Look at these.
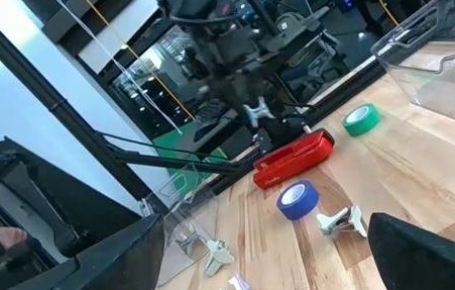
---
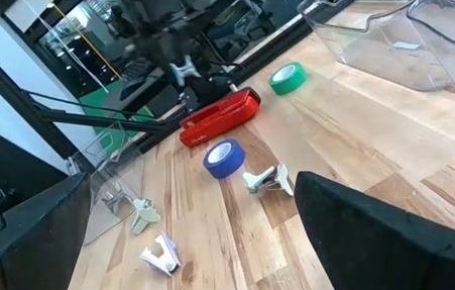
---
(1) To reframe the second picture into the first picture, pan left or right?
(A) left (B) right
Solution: A
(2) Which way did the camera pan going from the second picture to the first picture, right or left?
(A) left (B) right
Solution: A
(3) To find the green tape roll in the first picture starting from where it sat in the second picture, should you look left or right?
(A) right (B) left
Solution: A
